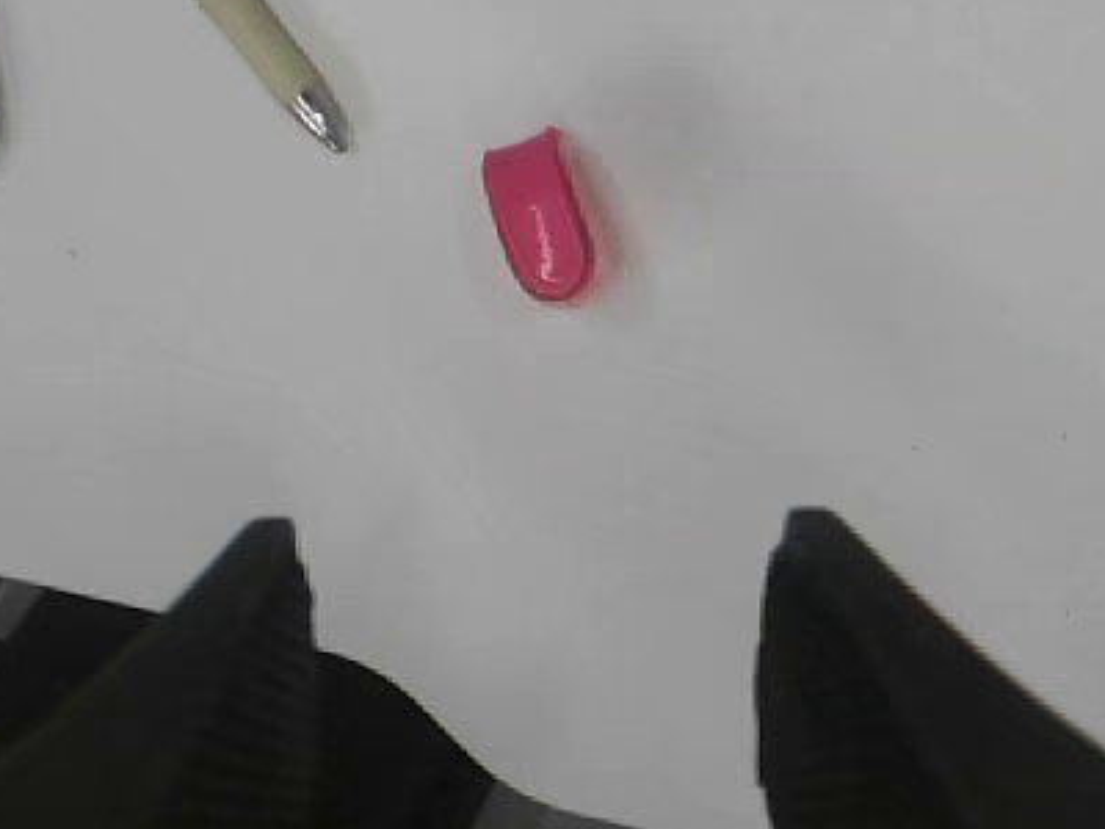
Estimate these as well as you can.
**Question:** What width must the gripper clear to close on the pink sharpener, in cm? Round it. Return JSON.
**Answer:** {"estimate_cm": 2}

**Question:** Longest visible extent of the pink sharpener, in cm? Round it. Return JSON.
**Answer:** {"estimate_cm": 4}

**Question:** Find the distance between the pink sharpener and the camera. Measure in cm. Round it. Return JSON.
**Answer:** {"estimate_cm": 29}

